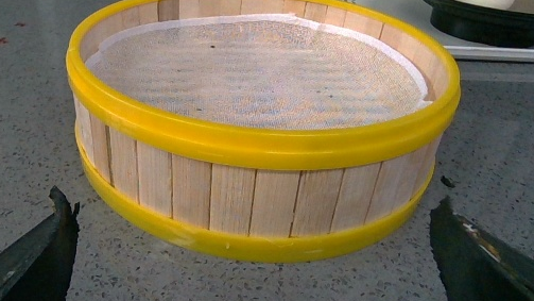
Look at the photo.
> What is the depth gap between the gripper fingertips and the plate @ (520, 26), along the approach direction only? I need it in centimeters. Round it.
Around 33 centimeters.
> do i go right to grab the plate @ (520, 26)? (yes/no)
Yes.
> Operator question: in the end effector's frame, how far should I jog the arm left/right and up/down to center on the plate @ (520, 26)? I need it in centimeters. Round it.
Right: 29 centimeters / down: 5 centimeters.
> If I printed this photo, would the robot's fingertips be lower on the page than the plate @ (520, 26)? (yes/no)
Yes.
